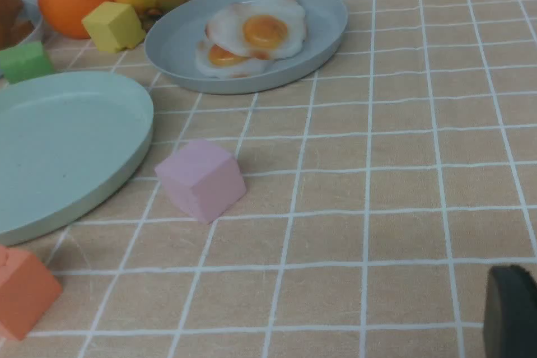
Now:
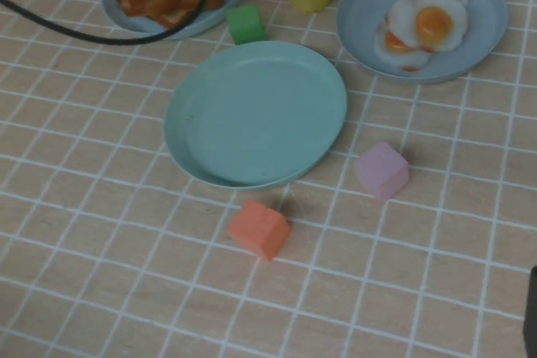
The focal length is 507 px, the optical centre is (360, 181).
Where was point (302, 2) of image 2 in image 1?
[105, 34]
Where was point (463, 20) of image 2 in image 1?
[300, 25]
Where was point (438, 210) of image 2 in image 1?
[290, 216]
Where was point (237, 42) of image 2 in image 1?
[12, 81]
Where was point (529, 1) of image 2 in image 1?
[372, 9]
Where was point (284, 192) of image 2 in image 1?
[59, 239]
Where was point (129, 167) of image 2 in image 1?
out of view
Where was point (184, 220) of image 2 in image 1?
out of view
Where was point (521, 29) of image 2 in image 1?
[368, 31]
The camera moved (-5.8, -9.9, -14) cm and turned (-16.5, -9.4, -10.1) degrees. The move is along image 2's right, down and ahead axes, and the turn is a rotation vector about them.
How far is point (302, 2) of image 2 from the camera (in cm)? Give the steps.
In image 1: (105, 34)
Lens distortion: small
Without the rotation = (105, 34) rotated by (16.5, 9.4, 10.1) degrees = (218, -168)
Disparity in y = -168 - 2 = -170 px
Pixels from centre = -168 - 181 = -349 px
Depth = (focal length * move down - pixels from centre * move ahead) / disparity = (507 * (-9.9) - (-349) * (-14)) / (-170) = (-5019.3 - 4886) / (-170) = -9905.3 / (-170) = 58.3 cm
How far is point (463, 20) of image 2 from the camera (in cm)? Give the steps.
In image 1: (300, 25)
Lens distortion: small
Without the rotation = (300, 25) rotated by (16.5, 9.4, 10.1) degrees = (428, -157)
Disparity in y = -157 - 20 = -177 px
Pixels from centre = -157 - 181 = -338 px
Depth = (focal length * move down - pixels from centre * move ahead) / disparity = (507 * (-9.9) - (-338) * (-14)) / (-177) = (-5019.3 - 4732) / (-177) = -9751.3 / (-177) = 55.1 cm
